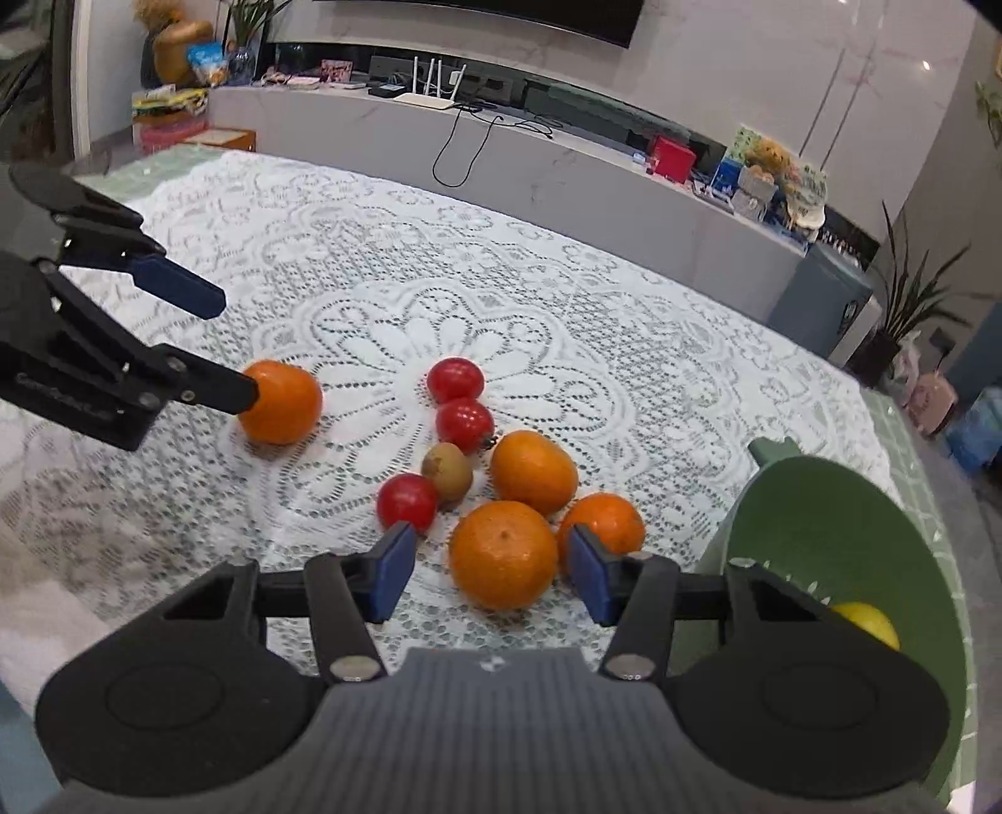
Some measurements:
What's the depth to the yellow-green fruit at 446,468?
22.0 cm.

need width of the yellow-green fruit at 446,468
2.0 cm.

